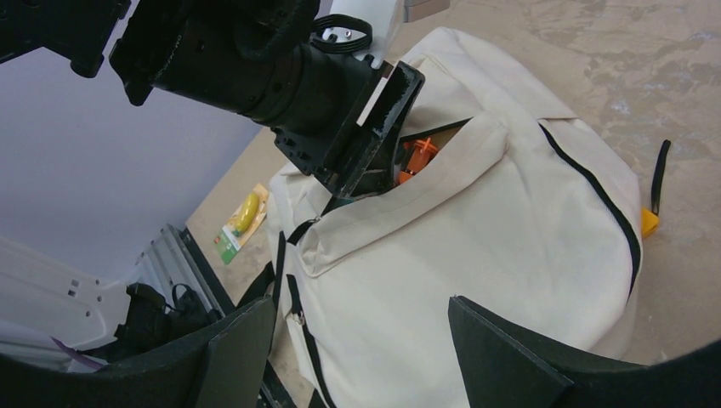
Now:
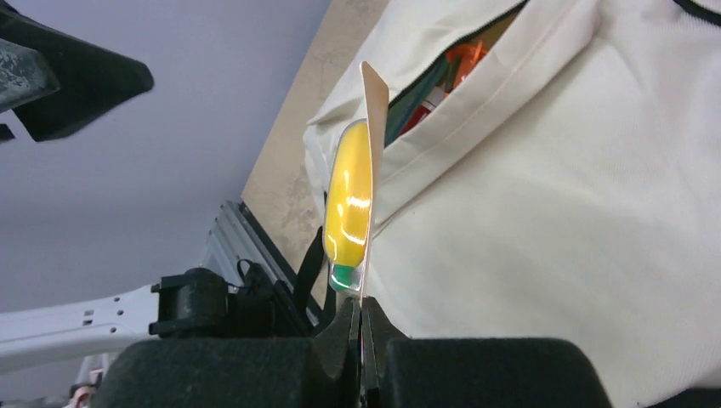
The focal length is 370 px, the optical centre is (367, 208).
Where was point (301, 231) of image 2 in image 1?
[246, 265]
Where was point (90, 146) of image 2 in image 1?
[44, 146]
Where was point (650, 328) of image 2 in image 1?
hidden
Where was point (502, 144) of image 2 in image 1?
[436, 216]
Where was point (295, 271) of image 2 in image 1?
[234, 303]
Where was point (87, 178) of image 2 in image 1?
[30, 176]
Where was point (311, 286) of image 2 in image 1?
hidden
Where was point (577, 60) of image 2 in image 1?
[493, 168]
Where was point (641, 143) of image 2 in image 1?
[526, 231]
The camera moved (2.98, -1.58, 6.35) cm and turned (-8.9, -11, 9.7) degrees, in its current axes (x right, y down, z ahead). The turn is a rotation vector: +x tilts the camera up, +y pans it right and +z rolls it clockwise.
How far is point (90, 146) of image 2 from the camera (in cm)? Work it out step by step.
In image 1: (44, 146)
Lens distortion: small
Without the rotation = (44, 146) rotated by (8.9, 11, -9.7) degrees = (137, 142)
Disparity in x = 137 − 90 = 47 px
Pixels from centre = 137 − 367 = -230 px
Depth = (focal length × move right − pixels from centre × move ahead) ÷ disparity = (370 × 2.98 − (-230) × 6.35) ÷ 47 = (1102.6 − (-1460.5)) ÷ 47 = 2563.1 ÷ 47 = 54.5 cm
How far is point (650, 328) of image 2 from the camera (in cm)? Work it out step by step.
In image 1: hidden, so can't triangulate
Depth by eye ≈ 16.4 cm
